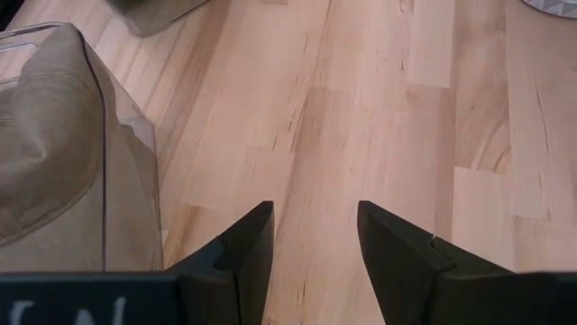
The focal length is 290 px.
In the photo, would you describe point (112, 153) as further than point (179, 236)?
No

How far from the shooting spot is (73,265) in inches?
6.80

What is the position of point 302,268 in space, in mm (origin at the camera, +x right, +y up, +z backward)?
(9, -82, -235)

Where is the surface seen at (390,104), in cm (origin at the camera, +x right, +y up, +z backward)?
(9.7, 6.0, -28.2)

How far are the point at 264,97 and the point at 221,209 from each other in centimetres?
12.0

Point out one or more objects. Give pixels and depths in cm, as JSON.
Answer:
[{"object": "beige hat", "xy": [45, 153], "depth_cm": 15.0}]

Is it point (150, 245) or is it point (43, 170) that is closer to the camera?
point (43, 170)

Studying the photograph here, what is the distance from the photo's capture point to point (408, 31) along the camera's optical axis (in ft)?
1.022

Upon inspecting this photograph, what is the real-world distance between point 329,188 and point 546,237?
0.176m

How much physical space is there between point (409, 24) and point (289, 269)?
28.1cm

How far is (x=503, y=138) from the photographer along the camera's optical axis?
26.1 cm

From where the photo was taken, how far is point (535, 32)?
0.299 m

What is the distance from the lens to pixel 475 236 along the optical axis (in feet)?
0.767

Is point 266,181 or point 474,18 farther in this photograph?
point 474,18

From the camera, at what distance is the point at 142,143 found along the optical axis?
27.7cm

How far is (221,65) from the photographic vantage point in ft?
1.028

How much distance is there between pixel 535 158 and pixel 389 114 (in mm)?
130

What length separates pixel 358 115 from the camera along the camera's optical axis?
11.02 inches
